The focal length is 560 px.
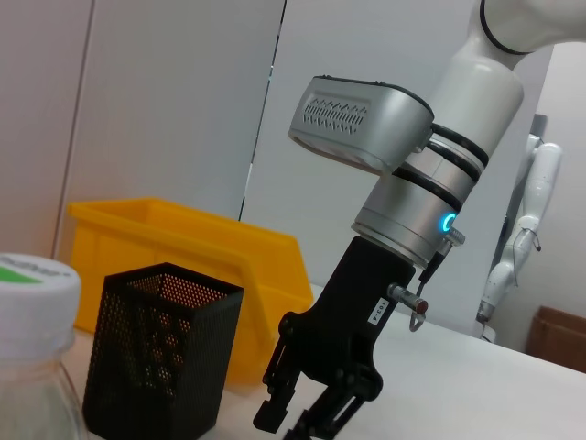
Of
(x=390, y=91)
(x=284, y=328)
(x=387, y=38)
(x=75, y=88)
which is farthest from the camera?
(x=387, y=38)

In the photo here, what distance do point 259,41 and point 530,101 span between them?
1.319ft

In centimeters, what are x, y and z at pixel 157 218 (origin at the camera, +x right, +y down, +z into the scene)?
(-14.7, -0.4, 63.1)

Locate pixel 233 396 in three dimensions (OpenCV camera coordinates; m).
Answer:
(-0.045, 0.148, 0.477)

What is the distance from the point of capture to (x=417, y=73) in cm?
82.9

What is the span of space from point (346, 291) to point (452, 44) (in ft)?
1.900

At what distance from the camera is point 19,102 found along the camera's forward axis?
1.629ft

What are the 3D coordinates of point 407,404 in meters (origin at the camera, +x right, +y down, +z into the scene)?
(0.116, 0.174, 0.537)

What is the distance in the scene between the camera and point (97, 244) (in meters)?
0.514

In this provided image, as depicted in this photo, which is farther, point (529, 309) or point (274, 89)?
point (529, 309)

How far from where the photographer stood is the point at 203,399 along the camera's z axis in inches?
15.42

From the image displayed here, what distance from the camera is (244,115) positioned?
876 mm

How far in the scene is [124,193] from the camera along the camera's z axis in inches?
25.71

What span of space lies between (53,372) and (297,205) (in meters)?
0.770

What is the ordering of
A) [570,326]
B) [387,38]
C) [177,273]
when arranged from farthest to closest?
[570,326] → [387,38] → [177,273]

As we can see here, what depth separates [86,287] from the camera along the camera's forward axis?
20.74 inches

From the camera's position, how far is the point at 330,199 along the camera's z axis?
891 millimetres

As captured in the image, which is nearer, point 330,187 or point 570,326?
point 330,187

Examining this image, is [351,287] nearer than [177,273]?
Yes

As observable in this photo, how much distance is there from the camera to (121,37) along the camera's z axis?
586mm

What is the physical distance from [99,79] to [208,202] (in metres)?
0.300

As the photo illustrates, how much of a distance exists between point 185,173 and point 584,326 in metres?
2.428

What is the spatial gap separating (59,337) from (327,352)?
0.228 metres
